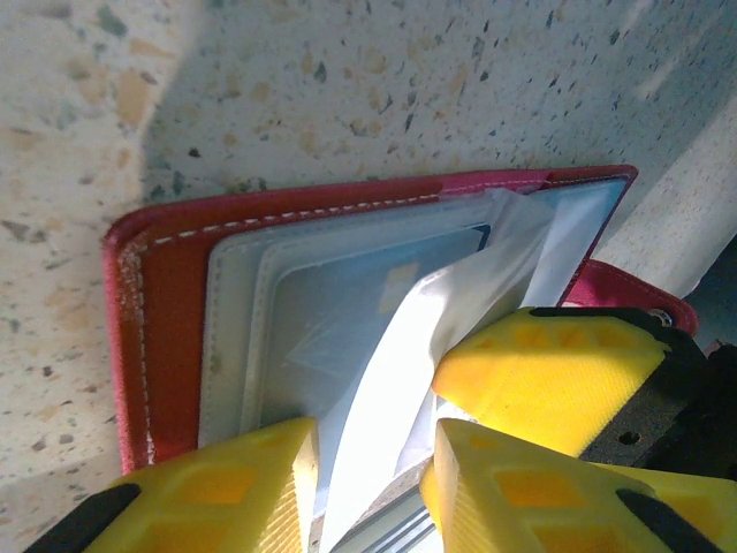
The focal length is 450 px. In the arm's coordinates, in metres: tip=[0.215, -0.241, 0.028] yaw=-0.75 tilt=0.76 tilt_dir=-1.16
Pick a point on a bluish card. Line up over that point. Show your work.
Bluish card: at (334, 328)
Going straight down, the gripper lands at: (332, 395)
Error right in the picture ≈ 0.003 m
Error up in the picture ≈ 0.020 m
Picture right, in the arm's axes = (cos(yaw), sin(yaw)) = (cos(-0.75), sin(-0.75)) = (0.732, -0.682)
Picture up, in the arm's axes = (-sin(yaw), cos(yaw)) = (0.682, 0.732)
Move = error right × picture right + error up × picture up = 0.003 × (0.732, -0.682) + 0.020 × (0.682, 0.732) = (0.016, 0.013) m
Goal = tip + move = (0.215, -0.241) + (0.016, 0.013) = (0.231, -0.228) m
Distance to move = √(0.016² + 0.013²) = 0.021 m
Already lined up (within 0.02 m)? 0.021 ≥ 0.02, so no
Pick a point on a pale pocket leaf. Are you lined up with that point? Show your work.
Pale pocket leaf: at (443, 334)
Going straight down, the gripper lands at: (332, 395)
Error right in the picture ≈ 0.038 m
Error up in the picture ≈ -0.008 m, ignoring height (the point only appears above the landing spot because of the viewpoint)
Picture right, in the arm's axes = (cos(yaw), sin(yaw)) = (cos(-0.75), sin(-0.75)) = (0.732, -0.682)
Picture up, in the arm's axes = (-sin(yaw), cos(yaw)) = (0.682, 0.732)
Move = error right × picture right + error up × picture up = 0.038 × (0.732, -0.682) + (-0.008) × (0.682, 0.732) = (0.022, -0.032) m
Goal = tip + move = (0.215, -0.241) + (0.022, -0.032) = (0.237, -0.273) m
Distance to move = √(0.022² + (-0.032)²) = 0.039 m
Lined up (within 0.02 m)? 0.039 ≥ 0.02, so no
